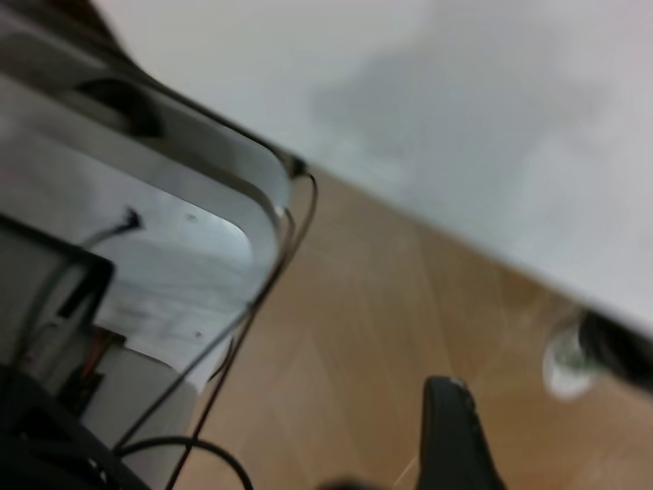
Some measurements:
Distance of point (267, 75) from camera < 19 centimeters?

No

Estimate the distance between the camera and point (246, 95).

35.2 centimeters

What's the distance from my viewpoint to point (624, 410)?

128.6 centimeters

How far away from the viewer does point (267, 379) sit?

129.2 centimeters

What distance is point (351, 30) from the camera at?

33.4 centimeters

is point (439, 15) behind point (619, 286) depth-wise

No

If you stretched a string from point (351, 30) straight to point (267, 75), how long would it be?

5.2 centimeters

